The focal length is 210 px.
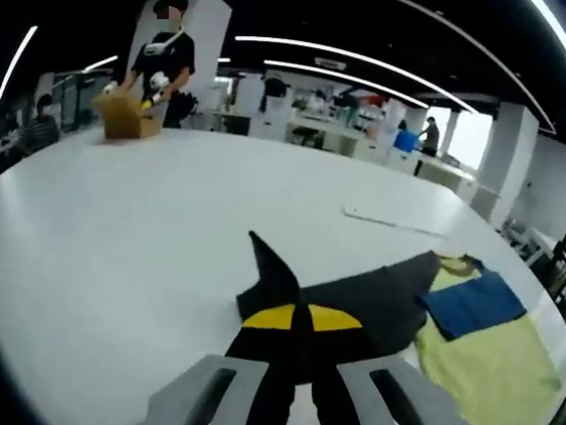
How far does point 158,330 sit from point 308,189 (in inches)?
17.93

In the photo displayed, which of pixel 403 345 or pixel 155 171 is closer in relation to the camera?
pixel 403 345

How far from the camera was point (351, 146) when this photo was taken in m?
2.35

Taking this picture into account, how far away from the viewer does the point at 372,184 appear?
680mm

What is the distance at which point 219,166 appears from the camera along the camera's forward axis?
59.8cm

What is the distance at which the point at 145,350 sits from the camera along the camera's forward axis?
0.454 ft

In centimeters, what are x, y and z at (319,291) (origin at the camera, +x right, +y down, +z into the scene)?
(4.4, 9.8, 25.0)

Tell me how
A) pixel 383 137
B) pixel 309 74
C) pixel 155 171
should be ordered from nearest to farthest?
1. pixel 155 171
2. pixel 383 137
3. pixel 309 74

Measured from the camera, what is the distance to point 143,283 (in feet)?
0.68

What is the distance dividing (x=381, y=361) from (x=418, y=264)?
1.094ft

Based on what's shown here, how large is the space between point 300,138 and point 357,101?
2.63 m

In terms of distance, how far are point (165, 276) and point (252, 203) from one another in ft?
0.78

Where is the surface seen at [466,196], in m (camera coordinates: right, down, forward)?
(2.617, -0.243, 2.211)

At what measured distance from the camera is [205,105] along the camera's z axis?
216.2 cm

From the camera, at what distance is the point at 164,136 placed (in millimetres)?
915

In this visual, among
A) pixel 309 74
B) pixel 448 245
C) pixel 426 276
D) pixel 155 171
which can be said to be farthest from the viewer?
pixel 309 74

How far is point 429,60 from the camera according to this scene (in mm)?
2695

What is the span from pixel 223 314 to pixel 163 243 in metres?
0.15

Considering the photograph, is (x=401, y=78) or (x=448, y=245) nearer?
(x=448, y=245)

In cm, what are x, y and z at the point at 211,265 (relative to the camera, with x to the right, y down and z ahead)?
(-9.4, 6.8, 26.2)

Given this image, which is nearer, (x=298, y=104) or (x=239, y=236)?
(x=239, y=236)

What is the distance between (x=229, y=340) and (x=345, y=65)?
21.069ft

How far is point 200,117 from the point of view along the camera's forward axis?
2.32 m
